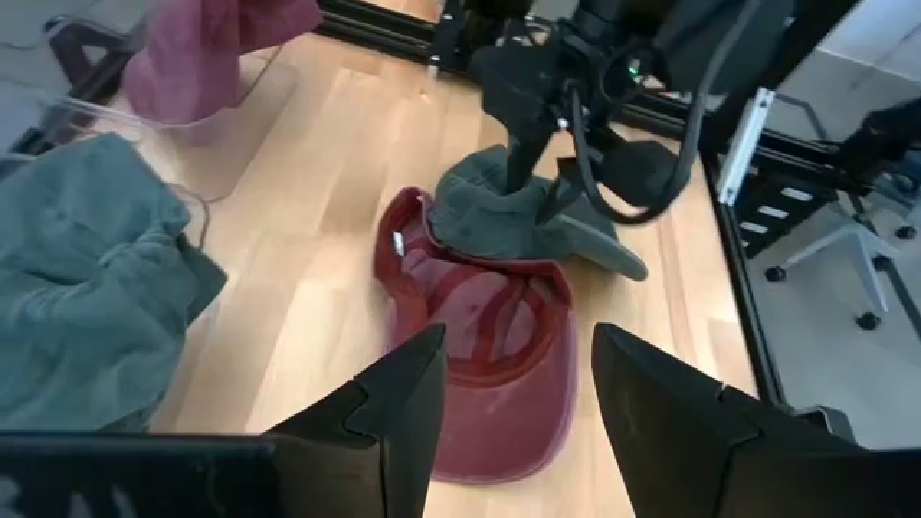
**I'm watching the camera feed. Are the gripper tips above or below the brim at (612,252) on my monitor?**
In the picture, the gripper tips are below the brim at (612,252).

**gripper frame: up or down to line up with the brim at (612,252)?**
For pointing at the brim at (612,252), the required vertical shift in the gripper's frame is down.

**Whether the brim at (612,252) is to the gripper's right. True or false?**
True.

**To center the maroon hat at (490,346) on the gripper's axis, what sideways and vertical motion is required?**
The gripper should go 1.1cm to the right and 15.8cm down.

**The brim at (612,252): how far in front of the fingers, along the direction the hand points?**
Roughly 32.2cm ahead of the tips.

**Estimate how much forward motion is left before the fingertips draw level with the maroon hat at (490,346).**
27.3cm or so.

